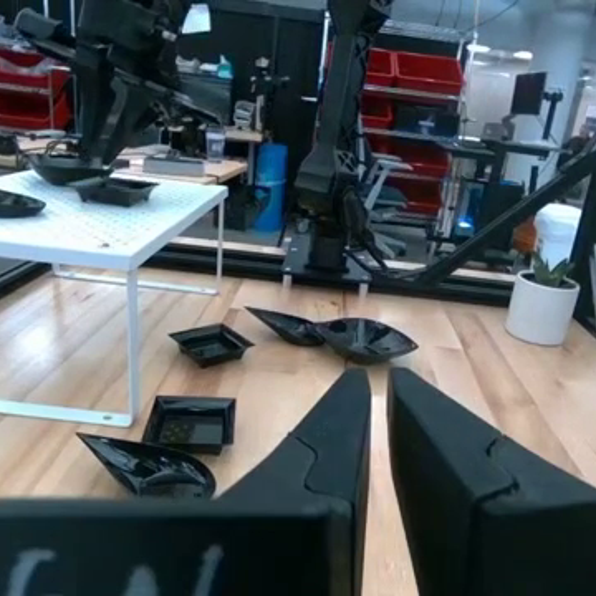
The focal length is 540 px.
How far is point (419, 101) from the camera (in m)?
3.435
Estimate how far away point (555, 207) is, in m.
0.807
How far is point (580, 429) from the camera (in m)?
0.479
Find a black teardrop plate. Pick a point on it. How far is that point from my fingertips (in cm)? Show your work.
Where the fingertips would meet: pixel (382, 397), depth ≈ 11.0 cm
Black teardrop plate: pixel (156, 471), depth ≈ 33.0 cm
Ahead = object depth - fingertip depth = 33.0 - 11.0 = 22.0 cm
Right of the fingertips ≈ -11.9 cm
Down from the fingertips ≈ 8.4 cm
Straight-line distance = √(ahead² + right² + down²) = √(22.0² + (-11.9)² + 8.4²) = 26.4 cm
